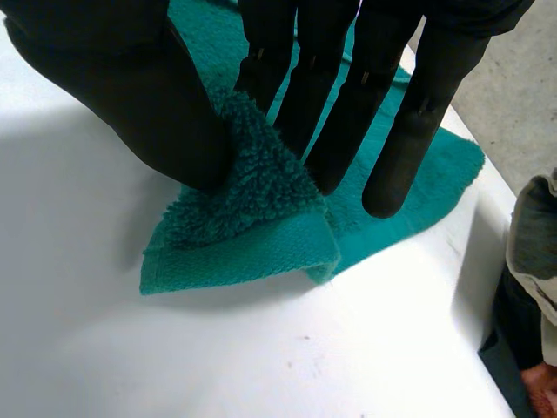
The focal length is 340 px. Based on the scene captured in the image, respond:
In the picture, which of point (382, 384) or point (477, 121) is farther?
point (477, 121)

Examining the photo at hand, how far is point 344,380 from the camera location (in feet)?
0.479

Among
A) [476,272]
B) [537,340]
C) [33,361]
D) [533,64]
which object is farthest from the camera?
[533,64]

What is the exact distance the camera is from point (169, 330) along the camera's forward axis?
0.112 metres

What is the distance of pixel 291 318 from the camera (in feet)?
0.467

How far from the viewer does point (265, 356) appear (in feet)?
0.420

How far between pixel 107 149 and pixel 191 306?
0.211 ft

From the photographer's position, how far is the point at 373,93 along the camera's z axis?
0.417 feet

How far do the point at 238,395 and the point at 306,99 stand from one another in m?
0.111

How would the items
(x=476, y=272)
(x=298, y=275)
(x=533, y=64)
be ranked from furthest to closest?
(x=533, y=64) > (x=476, y=272) > (x=298, y=275)

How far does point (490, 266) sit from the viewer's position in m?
0.314

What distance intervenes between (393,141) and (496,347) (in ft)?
0.616

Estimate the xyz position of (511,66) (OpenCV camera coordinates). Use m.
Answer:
(0.367, -0.217, 0.528)

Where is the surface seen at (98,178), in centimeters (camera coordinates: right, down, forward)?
(-6.1, -0.9, 11.8)

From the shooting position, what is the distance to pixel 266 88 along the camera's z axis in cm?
13.3

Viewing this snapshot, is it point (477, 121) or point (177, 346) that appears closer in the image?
point (177, 346)

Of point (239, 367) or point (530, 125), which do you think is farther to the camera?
point (530, 125)

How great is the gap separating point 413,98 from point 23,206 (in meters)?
0.127

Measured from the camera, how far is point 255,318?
132 mm

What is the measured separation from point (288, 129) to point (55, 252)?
0.301 feet

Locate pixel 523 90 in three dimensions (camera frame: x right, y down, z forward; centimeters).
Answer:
(38.7, -18.1, 53.0)

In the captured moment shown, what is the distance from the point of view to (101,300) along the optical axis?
104mm

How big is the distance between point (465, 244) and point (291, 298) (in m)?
0.224
